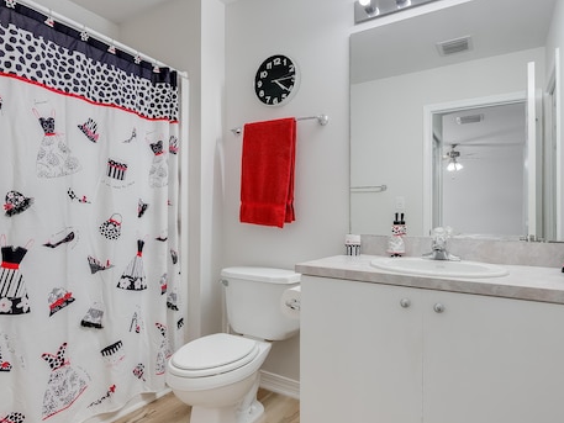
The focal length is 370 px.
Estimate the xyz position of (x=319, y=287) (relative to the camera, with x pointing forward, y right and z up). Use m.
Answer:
(1.46, 0.14, -0.30)

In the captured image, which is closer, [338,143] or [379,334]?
[379,334]

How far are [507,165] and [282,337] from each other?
4.33 ft

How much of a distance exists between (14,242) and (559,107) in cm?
224

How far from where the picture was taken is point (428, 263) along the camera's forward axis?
157 centimetres

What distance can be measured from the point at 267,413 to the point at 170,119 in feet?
5.66

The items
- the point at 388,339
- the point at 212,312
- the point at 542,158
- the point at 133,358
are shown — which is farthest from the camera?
the point at 212,312

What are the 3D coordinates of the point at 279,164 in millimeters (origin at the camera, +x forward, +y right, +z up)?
(2071, -17, 260)

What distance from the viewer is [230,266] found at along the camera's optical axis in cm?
234

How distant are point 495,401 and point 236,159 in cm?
179

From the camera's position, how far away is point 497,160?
5.33 feet

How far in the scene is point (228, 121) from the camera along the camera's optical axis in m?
2.40

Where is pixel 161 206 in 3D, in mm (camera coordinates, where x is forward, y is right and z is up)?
(2064, -682, 26)

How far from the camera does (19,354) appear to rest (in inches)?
57.7

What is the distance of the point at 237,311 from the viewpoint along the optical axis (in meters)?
2.00

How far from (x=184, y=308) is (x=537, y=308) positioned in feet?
5.86

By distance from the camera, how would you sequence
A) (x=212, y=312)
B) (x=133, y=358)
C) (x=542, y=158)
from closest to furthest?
(x=542, y=158)
(x=133, y=358)
(x=212, y=312)

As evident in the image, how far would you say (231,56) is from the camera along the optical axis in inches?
94.4

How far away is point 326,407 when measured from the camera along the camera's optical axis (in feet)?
4.68

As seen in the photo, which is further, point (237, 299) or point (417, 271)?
point (237, 299)

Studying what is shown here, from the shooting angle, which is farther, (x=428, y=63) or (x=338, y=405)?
(x=428, y=63)

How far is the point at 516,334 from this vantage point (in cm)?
110

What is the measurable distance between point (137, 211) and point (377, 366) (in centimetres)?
140
